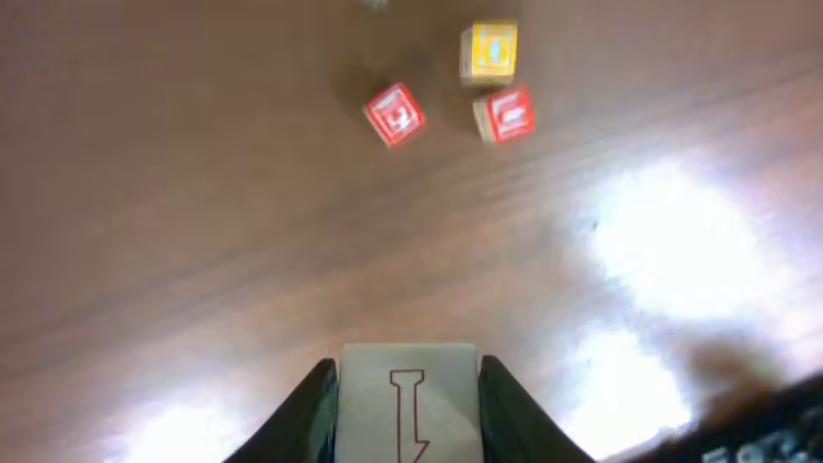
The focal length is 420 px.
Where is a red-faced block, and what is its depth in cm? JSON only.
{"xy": [395, 116], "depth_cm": 27.5}
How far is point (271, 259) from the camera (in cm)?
31.7
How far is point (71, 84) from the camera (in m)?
0.27
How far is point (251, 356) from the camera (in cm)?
33.5
